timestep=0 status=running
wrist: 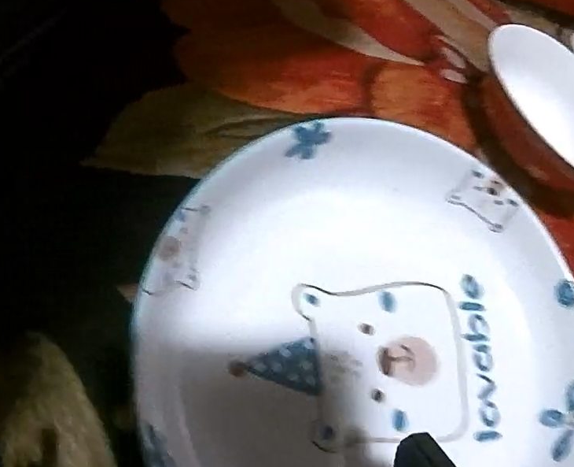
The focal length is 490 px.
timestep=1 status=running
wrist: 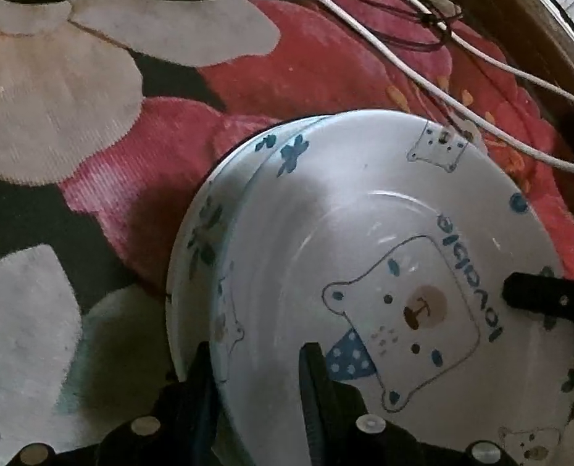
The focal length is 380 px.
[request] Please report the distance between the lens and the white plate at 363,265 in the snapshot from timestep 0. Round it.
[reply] 19 cm
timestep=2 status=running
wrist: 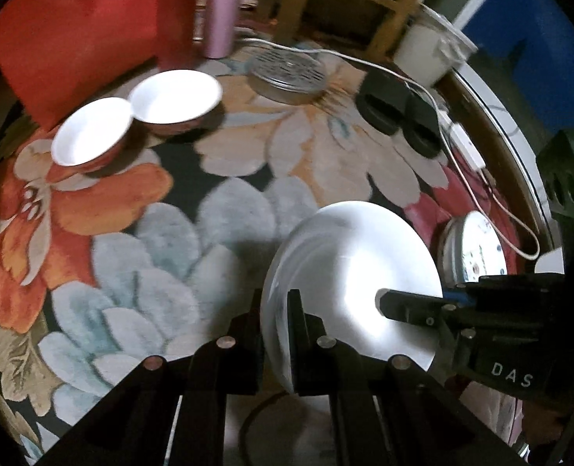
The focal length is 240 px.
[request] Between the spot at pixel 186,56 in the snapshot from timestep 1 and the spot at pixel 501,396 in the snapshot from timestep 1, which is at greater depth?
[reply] The spot at pixel 186,56 in the snapshot from timestep 1
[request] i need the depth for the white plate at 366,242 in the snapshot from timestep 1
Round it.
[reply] 16 cm
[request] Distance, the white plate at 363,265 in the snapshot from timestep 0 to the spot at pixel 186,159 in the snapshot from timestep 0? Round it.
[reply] 8 cm
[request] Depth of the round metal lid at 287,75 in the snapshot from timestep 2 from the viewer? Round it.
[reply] 31 cm
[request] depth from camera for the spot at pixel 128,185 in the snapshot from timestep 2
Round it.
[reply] 22 cm
